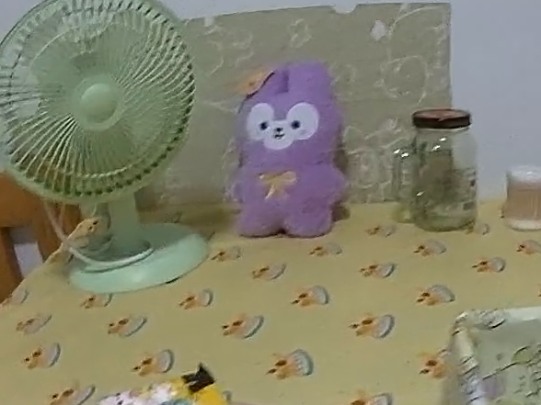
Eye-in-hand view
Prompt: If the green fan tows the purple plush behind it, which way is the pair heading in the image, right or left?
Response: left

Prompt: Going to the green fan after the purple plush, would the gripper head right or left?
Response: left

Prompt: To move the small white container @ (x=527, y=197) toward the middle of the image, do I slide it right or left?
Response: left

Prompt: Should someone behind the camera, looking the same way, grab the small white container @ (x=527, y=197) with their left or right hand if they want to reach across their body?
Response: left

